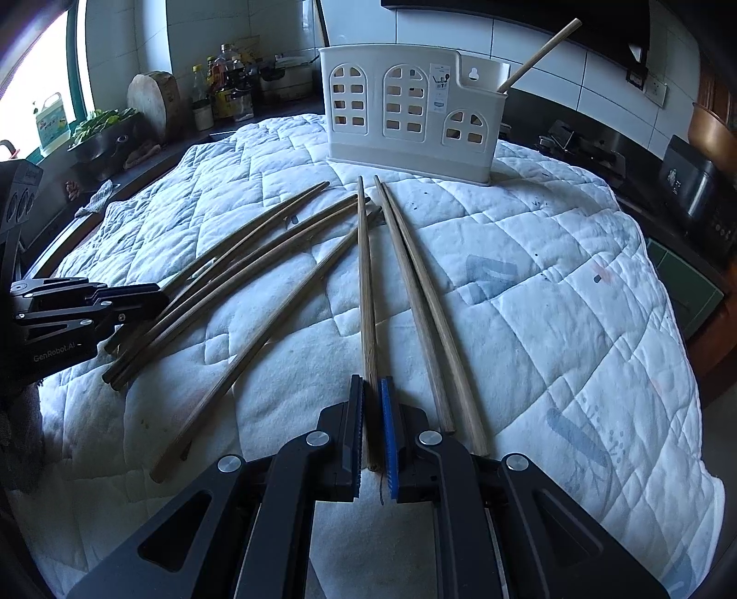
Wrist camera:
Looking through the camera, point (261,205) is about 236 millimeters away.
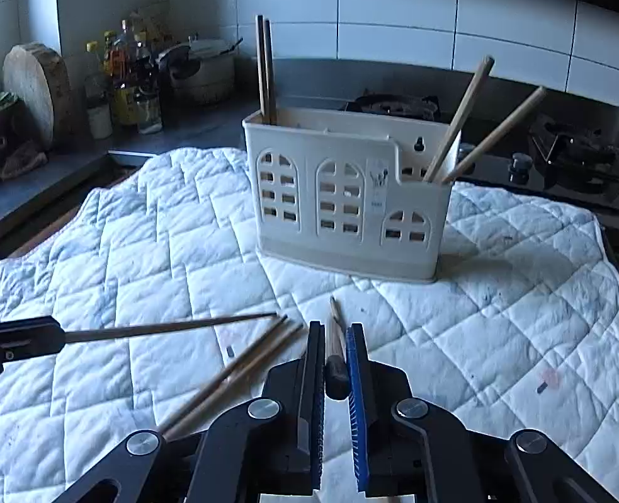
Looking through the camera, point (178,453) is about 71 millimeters away.
